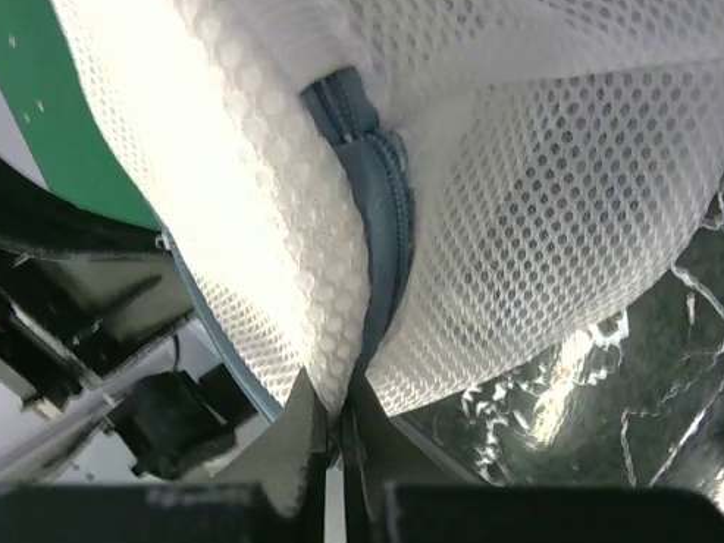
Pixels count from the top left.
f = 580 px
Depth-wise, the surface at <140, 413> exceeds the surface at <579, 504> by 0.441 metres.
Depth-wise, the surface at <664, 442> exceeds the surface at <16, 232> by 0.040 metres.
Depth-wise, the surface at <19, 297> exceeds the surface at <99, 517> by 0.185 metres.
